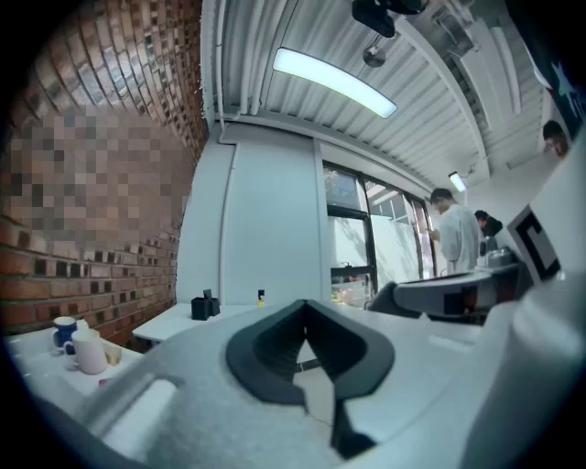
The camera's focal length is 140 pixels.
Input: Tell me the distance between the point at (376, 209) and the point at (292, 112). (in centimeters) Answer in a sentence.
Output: Taking depth into account, the point at (376, 209) and the point at (292, 112) are 188.2 centimeters apart.
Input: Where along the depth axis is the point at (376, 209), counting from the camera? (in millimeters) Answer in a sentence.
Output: In camera coordinates, the point at (376, 209) has a depth of 2067 millimeters.
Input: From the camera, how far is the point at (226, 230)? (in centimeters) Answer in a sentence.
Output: The point at (226, 230) appears at a camera distance of 106.2 centimeters.
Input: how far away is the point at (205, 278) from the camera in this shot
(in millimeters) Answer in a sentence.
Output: The point at (205, 278) appears at a camera distance of 930 millimeters.
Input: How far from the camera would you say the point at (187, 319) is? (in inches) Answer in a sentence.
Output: Seen from the camera, the point at (187, 319) lies at a depth of 22.1 inches.
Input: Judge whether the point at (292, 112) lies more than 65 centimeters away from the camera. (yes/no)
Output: Yes
